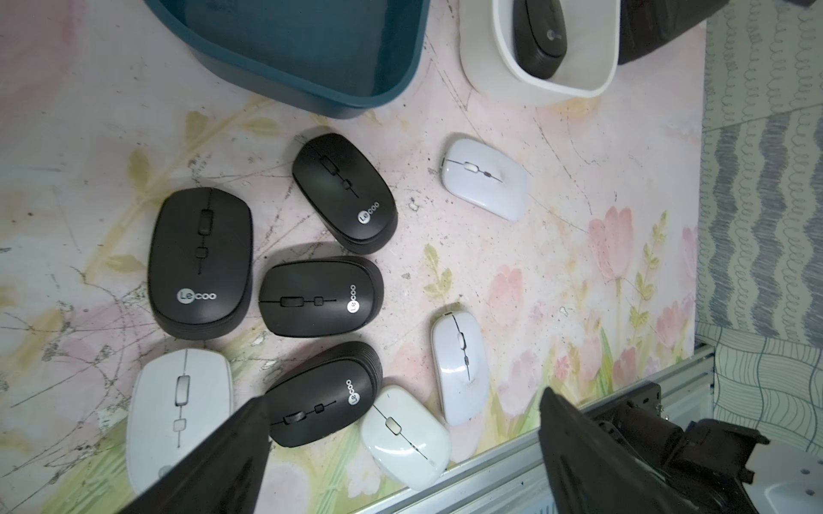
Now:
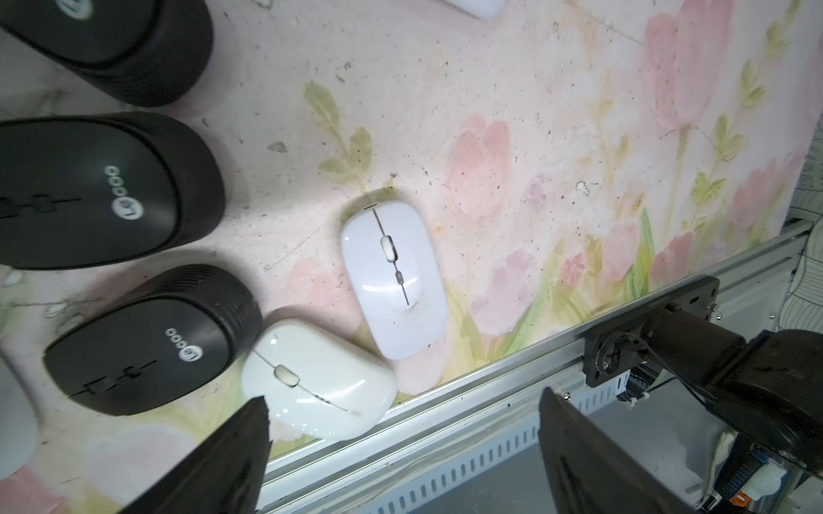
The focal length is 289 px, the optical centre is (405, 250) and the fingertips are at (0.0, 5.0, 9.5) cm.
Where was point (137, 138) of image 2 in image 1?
[364, 271]
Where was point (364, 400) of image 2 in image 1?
[437, 453]
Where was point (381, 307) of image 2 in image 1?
[453, 380]
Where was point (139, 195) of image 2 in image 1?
[360, 300]
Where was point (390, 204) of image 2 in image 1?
[461, 312]
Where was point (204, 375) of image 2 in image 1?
[352, 417]
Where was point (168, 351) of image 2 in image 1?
[344, 395]
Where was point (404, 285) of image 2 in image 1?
[468, 365]
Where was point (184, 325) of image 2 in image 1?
[355, 378]
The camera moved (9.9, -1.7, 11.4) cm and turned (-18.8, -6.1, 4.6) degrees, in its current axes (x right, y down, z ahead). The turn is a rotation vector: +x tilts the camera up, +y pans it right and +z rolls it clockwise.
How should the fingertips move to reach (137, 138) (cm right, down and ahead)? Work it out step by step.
Match in image 1: (364, 271)
Lens distortion: small
Without the rotation = (364, 271) rotated by (18.8, 6.1, -4.6) degrees = (392, 177)
Shift in x = 392 − 137 = 255 px
Pixels from centre = 392 − 405 = -13 px
Depth = (focal length × move right − pixels from centre × move ahead) ÷ shift = (289 × 9.9 − (-13) × 11.4) ÷ 255 = (2861.1 − (-148.2)) ÷ 255 = 3009.3 ÷ 255 = 11.8 cm
Right of the camera ≈ -11.0 cm
Down from the camera ≈ -4.3 cm
From the fingertips = (right, down, depth) − fingertips = (-11.0, -4.3, 11.8) − (0.0, 5.0, 9.5) = (-11.0, -9.3, 2.3) cm
Would closing now pinch that exact spot? no
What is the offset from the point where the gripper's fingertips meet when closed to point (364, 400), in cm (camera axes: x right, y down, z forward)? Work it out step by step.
Match in image 1: (437, 453)
Lens distortion: small
Without the rotation = (437, 453) rotated by (18.8, 6.1, -4.6) degrees = (472, 333)
Shift in x = 472 − 364 = 108 px
Pixels from centre = 472 − 405 = 67 px
Depth = (focal length × move right − pixels from centre × move ahead) ÷ shift = (289 × 9.9 − 67 × 11.4) ÷ 108 = (2861.1 − 763.8) ÷ 108 = 2097.3 ÷ 108 = 19.4 cm
Right of the camera ≈ -2.7 cm
Down from the camera ≈ 9.5 cm
From the fingertips = (right, down, depth) − fingertips = (-2.7, 9.5, 19.4) − (0.0, 5.0, 9.5) = (-2.7, 4.5, 9.9) cm
Would closing now pinch that exact spot? no
